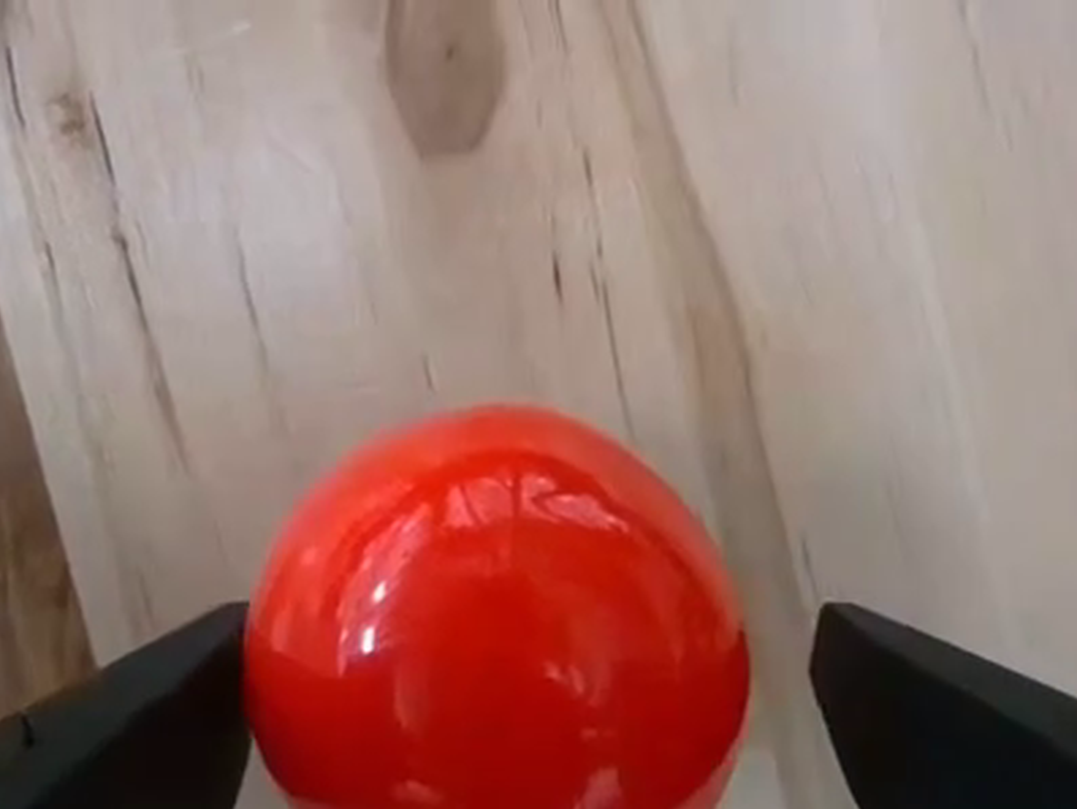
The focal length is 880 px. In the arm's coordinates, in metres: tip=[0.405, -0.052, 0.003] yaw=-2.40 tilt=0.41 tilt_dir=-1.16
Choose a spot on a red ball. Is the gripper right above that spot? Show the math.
Red ball: at (500, 655)
Spot straight below the gripper: (559, 650)
Error right in the picture ≈ -0.011 m
Error up in the picture ≈ 0.004 m
Picture right, in the arm's axes = (cos(yaw), sin(yaw)) = (cos(-2.40), sin(-2.40)) = (-0.737, -0.675)
Picture up, in the arm's axes = (-sin(yaw), cos(yaw)) = (0.675, -0.737)
Move = error right × picture right + error up × picture up = -0.011 × (-0.737, -0.675) + 0.004 × (0.675, -0.737) = (0.011, 0.004) m
Goal = tip + move = (0.405, -0.052) + (0.011, 0.004) = (0.416, -0.048) m
Length of the move = √(0.011² + 0.004²) = 0.012 m
Lined up (within 0.02 m)? 0.012 < 0.02, so yes
